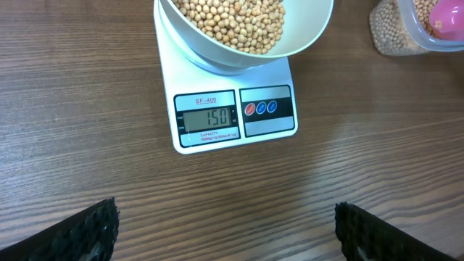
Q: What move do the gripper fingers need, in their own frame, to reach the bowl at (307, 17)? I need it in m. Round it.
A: right: 0.08; up: 0.07; forward: 0.20
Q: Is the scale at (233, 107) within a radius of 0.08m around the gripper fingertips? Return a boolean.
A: False
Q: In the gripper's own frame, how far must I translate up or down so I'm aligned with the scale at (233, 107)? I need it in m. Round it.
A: down: 0.02
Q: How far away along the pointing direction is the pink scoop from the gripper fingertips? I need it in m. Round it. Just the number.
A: 0.30
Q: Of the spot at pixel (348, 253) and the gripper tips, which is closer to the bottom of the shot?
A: The spot at pixel (348, 253)
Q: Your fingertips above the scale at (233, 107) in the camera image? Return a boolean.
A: False
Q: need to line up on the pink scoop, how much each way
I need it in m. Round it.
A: right: 0.31; up: 0.07
